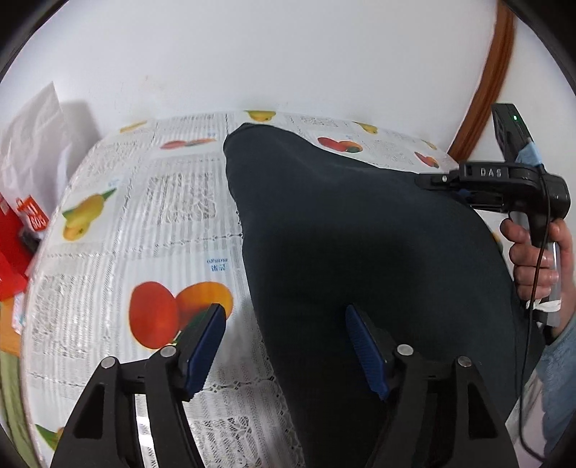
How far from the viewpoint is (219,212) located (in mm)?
203

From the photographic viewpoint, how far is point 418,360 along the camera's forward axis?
6.3 cm

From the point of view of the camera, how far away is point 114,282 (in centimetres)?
14.2

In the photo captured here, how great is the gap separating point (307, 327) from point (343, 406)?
4.8cm

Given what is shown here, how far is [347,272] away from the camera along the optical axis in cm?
12.5

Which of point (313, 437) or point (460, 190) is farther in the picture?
point (460, 190)

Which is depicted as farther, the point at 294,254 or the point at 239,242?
the point at 239,242

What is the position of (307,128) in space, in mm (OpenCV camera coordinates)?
(42, -216, 353)

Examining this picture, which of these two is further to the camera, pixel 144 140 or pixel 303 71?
pixel 303 71

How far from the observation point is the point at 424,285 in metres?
0.123

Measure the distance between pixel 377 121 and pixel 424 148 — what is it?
14.6cm

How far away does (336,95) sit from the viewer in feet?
1.238

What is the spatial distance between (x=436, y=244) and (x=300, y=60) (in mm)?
398

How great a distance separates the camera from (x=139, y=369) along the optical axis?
6.3cm

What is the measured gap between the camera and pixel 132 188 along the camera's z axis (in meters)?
0.202

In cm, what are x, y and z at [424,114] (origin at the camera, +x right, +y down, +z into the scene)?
(39.5, -37.9, 43.9)

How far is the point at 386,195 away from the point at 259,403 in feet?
0.568

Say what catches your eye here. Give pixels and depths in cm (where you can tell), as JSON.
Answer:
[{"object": "dark navy garment", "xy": [341, 234], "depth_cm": 13.4}, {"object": "fruit-and-newsprint cloth", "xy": [119, 215], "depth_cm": 17.9}, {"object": "white bag", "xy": [32, 129]}]
